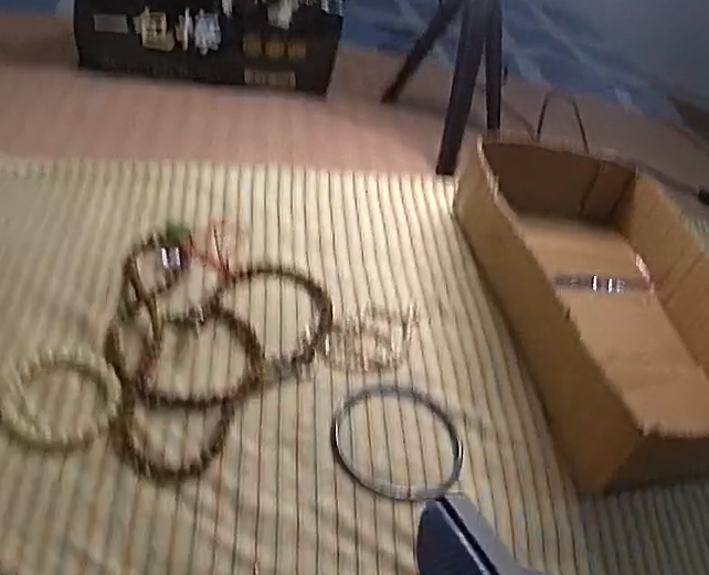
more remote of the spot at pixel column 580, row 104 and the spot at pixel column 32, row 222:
the spot at pixel column 580, row 104
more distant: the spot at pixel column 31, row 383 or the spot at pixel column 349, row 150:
the spot at pixel column 349, row 150
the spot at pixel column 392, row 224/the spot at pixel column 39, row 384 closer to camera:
the spot at pixel column 39, row 384
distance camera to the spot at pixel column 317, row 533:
29.3 cm
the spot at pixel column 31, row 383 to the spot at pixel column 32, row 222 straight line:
12.7 cm
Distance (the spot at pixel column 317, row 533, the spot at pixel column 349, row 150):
33.6 cm
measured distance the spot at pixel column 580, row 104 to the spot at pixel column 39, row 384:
68.2 cm
